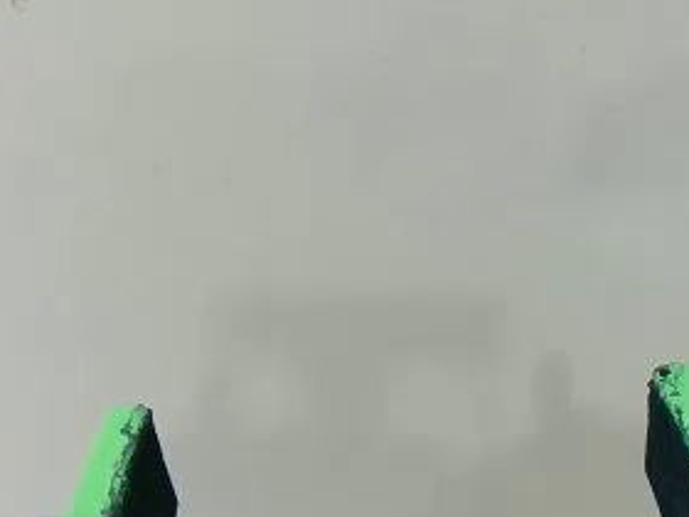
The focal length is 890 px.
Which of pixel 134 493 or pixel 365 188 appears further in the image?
pixel 365 188

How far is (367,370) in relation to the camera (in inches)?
10.16

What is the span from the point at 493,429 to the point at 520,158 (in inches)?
3.07

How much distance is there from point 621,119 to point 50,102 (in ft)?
0.588

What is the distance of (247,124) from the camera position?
0.265 m

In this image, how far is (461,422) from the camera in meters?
0.253

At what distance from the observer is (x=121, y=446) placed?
0.124 meters

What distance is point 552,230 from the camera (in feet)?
0.811

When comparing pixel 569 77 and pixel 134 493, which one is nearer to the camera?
pixel 134 493

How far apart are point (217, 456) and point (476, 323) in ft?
0.290

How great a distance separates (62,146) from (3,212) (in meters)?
0.031

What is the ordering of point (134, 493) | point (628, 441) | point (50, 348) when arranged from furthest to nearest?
point (50, 348), point (628, 441), point (134, 493)

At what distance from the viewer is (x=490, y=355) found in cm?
25.1

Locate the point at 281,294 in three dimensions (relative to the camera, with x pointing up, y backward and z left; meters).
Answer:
(-0.011, -0.263, 0.019)

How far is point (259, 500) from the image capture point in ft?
0.868

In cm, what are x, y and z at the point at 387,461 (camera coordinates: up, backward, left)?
(-6.0, -25.7, -1.2)

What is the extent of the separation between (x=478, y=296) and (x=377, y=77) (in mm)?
70

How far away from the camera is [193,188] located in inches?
10.57

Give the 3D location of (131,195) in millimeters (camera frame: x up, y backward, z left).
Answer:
(19, -273, 66)

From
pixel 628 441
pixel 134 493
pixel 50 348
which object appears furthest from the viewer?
pixel 50 348

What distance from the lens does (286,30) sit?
0.263 meters

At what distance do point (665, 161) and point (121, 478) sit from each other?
18.2 centimetres

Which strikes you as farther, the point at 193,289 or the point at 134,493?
the point at 193,289
